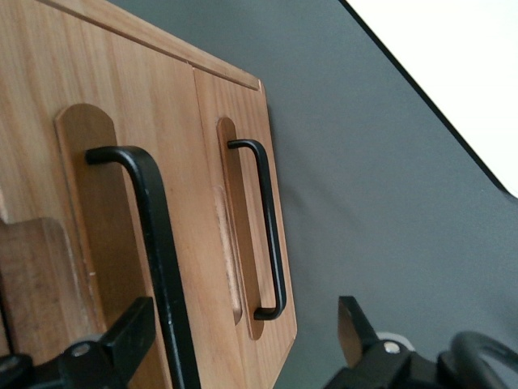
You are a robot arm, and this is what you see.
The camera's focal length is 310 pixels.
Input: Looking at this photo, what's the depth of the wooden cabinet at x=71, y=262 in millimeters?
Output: About 134mm.
